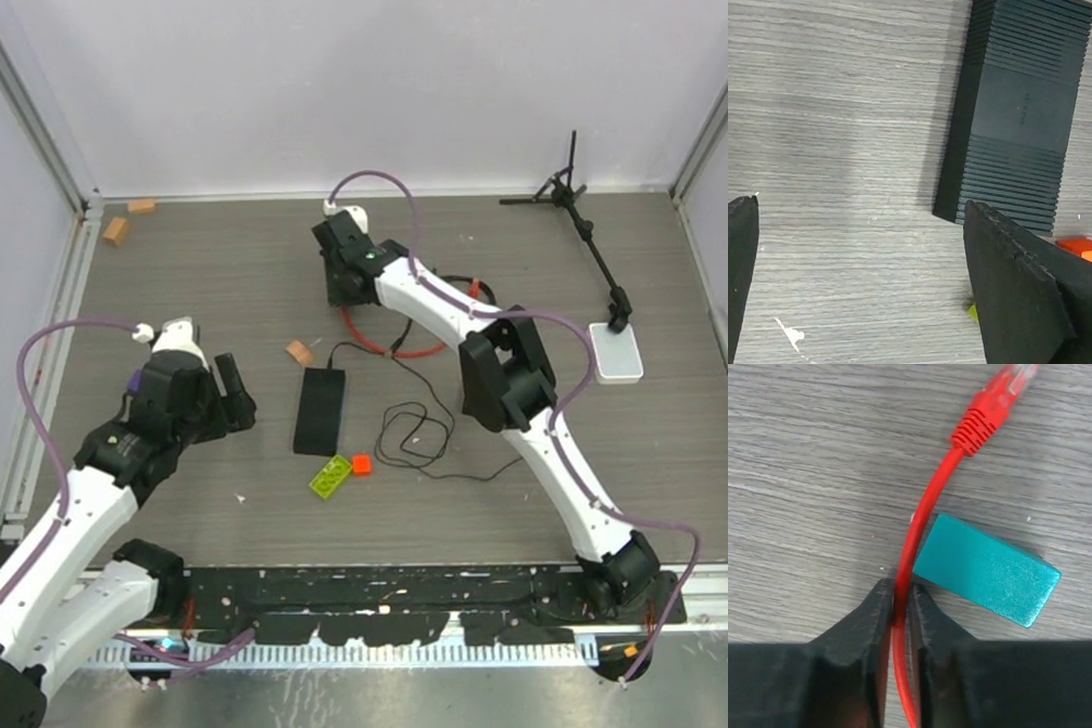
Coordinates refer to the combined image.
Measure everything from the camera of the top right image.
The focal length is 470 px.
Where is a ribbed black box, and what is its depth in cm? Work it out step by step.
Location: (1020, 100)
Edge pixels: (957, 93), (1071, 115)
Size in the image = sqrt((1071 - 957)**2 + (115 - 93)**2) = 116 px
True size ~ 6.8 cm
Depth = focal length * true size / size in the image = 470 * 6.8 / 116 = 27.6 cm
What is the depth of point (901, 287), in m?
0.276
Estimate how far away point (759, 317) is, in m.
0.254
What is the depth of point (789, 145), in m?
0.252
